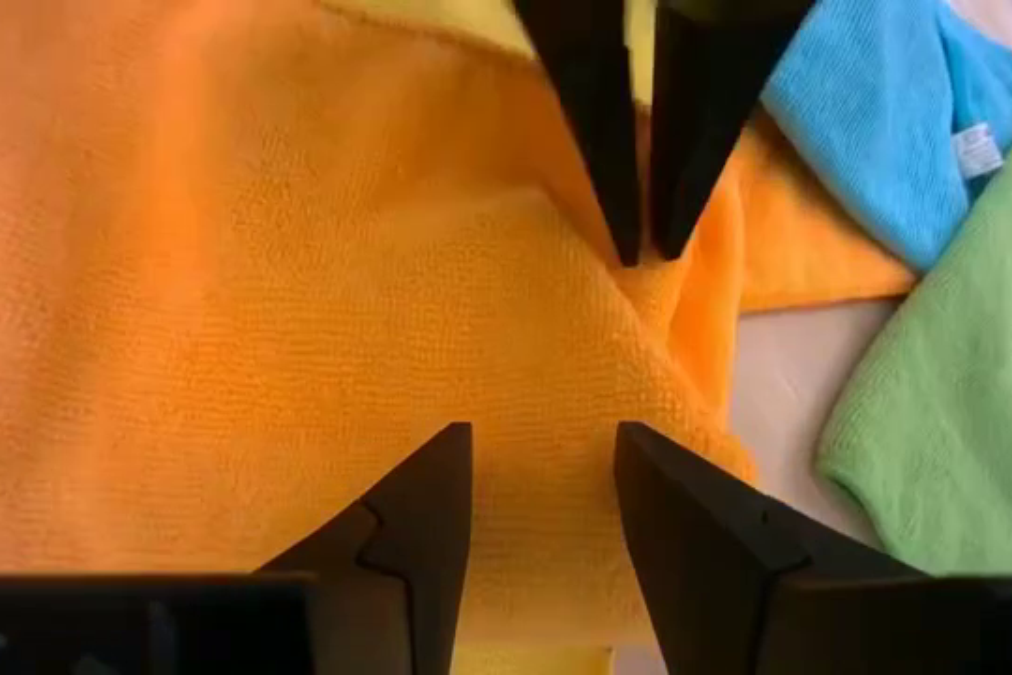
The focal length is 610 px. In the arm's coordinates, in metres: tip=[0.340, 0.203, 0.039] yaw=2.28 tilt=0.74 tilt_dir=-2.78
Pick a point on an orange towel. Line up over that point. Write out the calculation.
Orange towel: at (257, 255)
Going straight down, the gripper lands at: (503, 464)
Error right in the picture ≈ -0.059 m
Error up in the picture ≈ 0.052 m
Picture right, in the arm's axes = (cos(yaw), sin(yaw)) = (cos(2.28), sin(2.28)) = (-0.651, 0.759)
Picture up, in the arm's axes = (-sin(yaw), cos(yaw)) = (-0.759, -0.651)
Move = error right × picture right + error up × picture up = -0.059 × (-0.651, 0.759) + 0.052 × (-0.759, -0.651) = (-0.001, -0.079) m
Target = tip + move = (0.340, 0.203) + (-0.001, -0.079) = (0.339, 0.124) m
Length of the move = √((-0.001)² + (-0.079)²) = 0.079 m
Lined up before moving (within 0.02 m)? 0.079 ≥ 0.02, so no
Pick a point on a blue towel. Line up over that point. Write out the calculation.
Blue towel: at (889, 77)
Going straight down, the gripper lands at: (503, 464)
Error right in the picture ≈ 0.162 m
Error up in the picture ≈ 0.158 m
Picture right, in the arm's axes = (cos(yaw), sin(yaw)) = (cos(2.28), sin(2.28)) = (-0.651, 0.759)
Picture up, in the arm's axes = (-sin(yaw), cos(yaw)) = (-0.759, -0.651)
Move = error right × picture right + error up × picture up = 0.162 × (-0.651, 0.759) + 0.158 × (-0.759, -0.651) = (-0.225, 0.020) m
Target = tip + move = (0.340, 0.203) + (-0.225, 0.020) = (0.115, 0.223) m
Length of the move = √((-0.225)² + 0.020²) = 0.226 m
Lined up before moving (within 0.02 m)? 0.226 ≥ 0.02, so no
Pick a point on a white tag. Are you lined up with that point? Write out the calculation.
White tag: at (977, 149)
Going straight down, the gripper lands at: (503, 464)
Error right in the picture ≈ 0.228 m
Error up in the picture ≈ 0.150 m
Picture right, in the arm's axes = (cos(yaw), sin(yaw)) = (cos(2.28), sin(2.28)) = (-0.651, 0.759)
Picture up, in the arm's axes = (-sin(yaw), cos(yaw)) = (-0.759, -0.651)
Move = error right × picture right + error up × picture up = 0.228 × (-0.651, 0.759) + 0.150 × (-0.759, -0.651) = (-0.262, 0.075) m
Target = tip + move = (0.340, 0.203) + (-0.262, 0.075) = (0.078, 0.278) m
Length of the move = √((-0.262)² + 0.075²) = 0.273 m
Lined up (within 0.02 m)? 0.273 ≥ 0.02, so no
